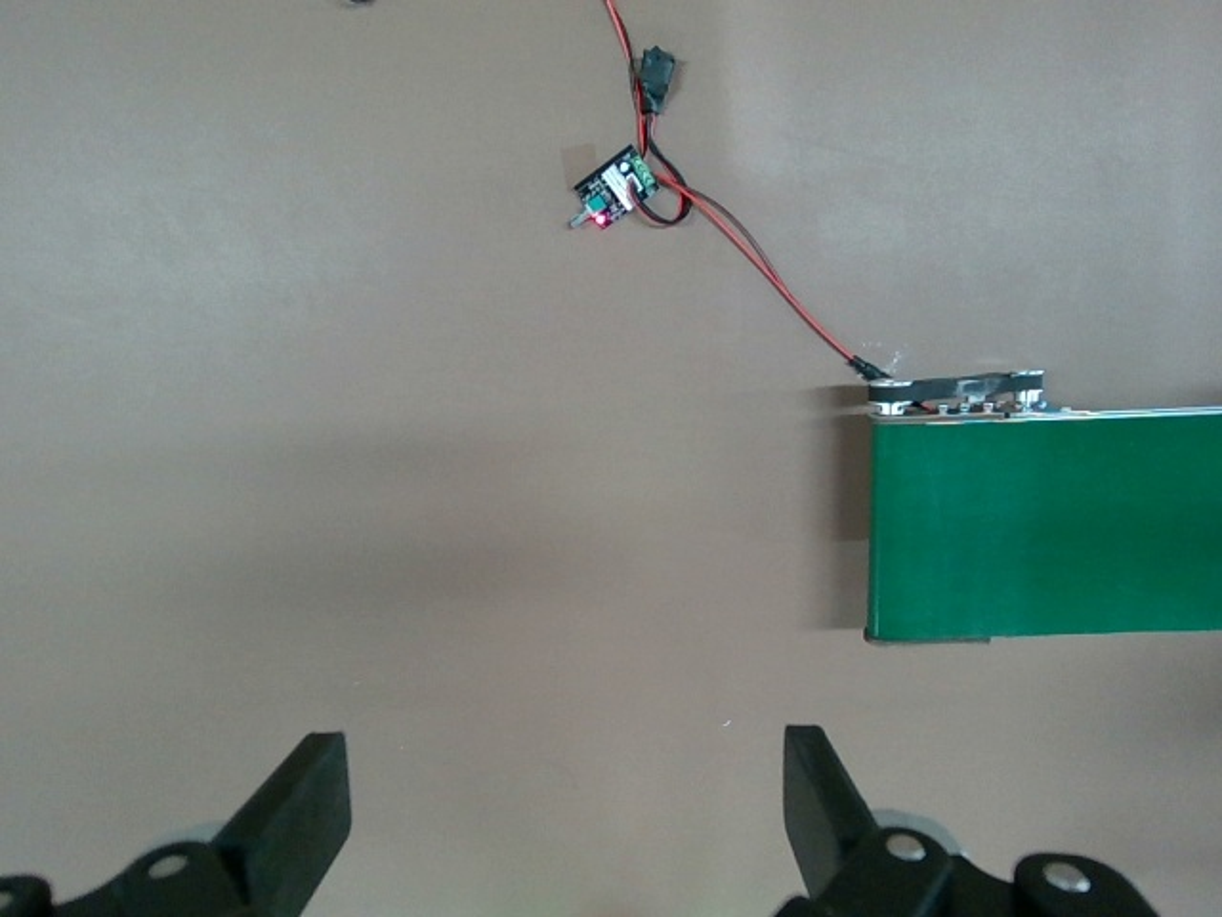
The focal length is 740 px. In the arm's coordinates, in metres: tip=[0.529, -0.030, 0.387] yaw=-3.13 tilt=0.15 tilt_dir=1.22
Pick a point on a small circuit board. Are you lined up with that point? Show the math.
Small circuit board: at (619, 186)
Going straight down, the gripper lands at: (631, 430)
Error right in the image ≈ -0.006 m
Error up in the image ≈ 0.170 m
Image right, in the arm's axes = (cos(yaw), sin(yaw)) = (cos(-3.13), sin(-3.13)) = (-1.000, -0.012)
Image up, in the arm's axes = (-sin(yaw), cos(yaw)) = (0.012, -1.000)
Move = error right · image right + error up · image up = -0.006 · (-1.000, -0.012) + 0.170 · (0.012, -1.000) = (0.008, -0.170) m
Goal = tip + move = (0.529, -0.030) + (0.008, -0.170) = (0.537, -0.200) m
Distance to move = √(0.008² + (-0.170)²) = 0.170 m
Lined up (within 0.02 m)? 0.170 ≥ 0.02, so no
